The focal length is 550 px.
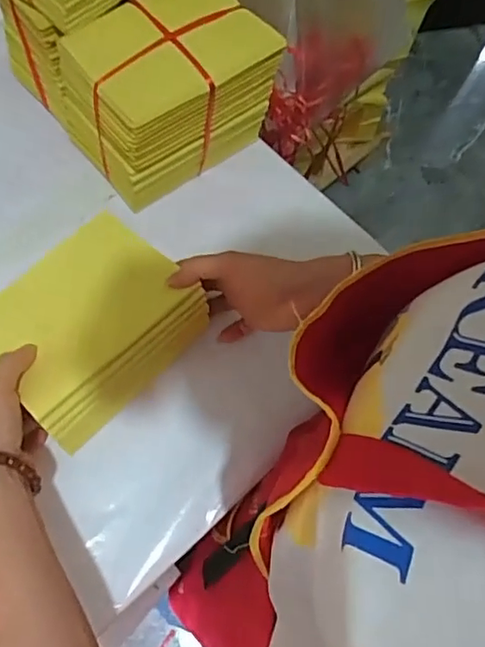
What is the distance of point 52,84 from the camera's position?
1.705ft

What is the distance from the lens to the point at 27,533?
0.319 meters

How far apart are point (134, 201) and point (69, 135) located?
0.379 ft

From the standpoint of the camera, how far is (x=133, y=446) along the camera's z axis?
46.4 centimetres

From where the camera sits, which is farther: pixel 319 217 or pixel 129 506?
pixel 319 217

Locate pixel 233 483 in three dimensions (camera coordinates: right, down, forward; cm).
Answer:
(-1.1, 13.6, 47.2)

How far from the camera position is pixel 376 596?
0.195 metres

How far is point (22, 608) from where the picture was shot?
288 mm

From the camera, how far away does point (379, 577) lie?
198mm

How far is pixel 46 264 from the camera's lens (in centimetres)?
43.2

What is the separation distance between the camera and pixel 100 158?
524mm

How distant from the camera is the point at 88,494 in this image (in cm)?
44.3

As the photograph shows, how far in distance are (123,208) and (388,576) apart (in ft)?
1.450

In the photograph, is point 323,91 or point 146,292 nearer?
point 146,292

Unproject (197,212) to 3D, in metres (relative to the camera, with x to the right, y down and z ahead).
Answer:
(-0.050, -0.113, 0.559)

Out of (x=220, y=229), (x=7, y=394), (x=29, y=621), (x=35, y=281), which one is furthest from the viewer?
(x=220, y=229)

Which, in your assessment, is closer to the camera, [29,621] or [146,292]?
[29,621]

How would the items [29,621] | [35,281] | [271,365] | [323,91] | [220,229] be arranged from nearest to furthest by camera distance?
1. [29,621]
2. [35,281]
3. [271,365]
4. [220,229]
5. [323,91]

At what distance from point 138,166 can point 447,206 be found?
4.897 ft

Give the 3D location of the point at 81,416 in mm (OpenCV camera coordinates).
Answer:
(-124, 70, 406)

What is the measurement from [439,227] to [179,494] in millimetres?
1514

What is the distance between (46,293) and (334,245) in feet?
0.956

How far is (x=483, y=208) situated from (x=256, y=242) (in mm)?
1454
